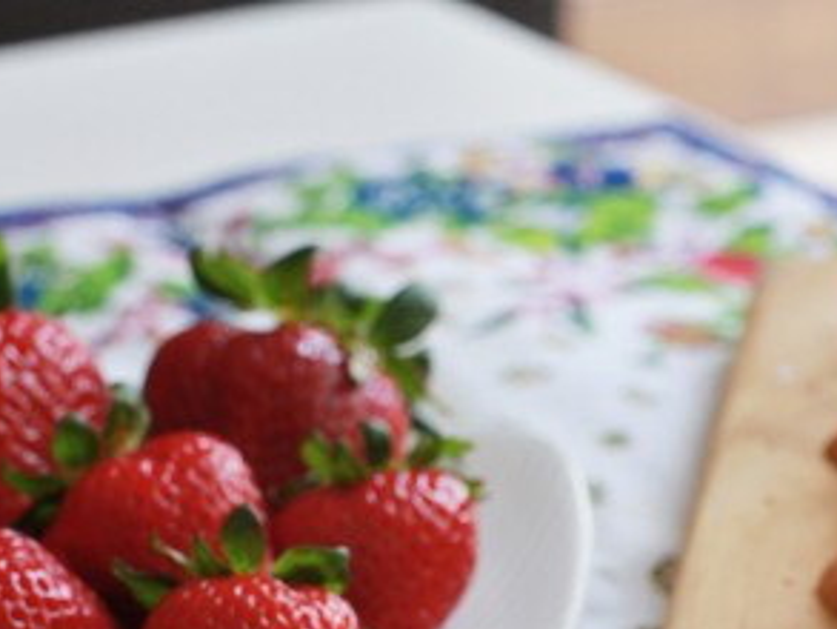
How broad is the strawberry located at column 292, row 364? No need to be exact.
2 inches

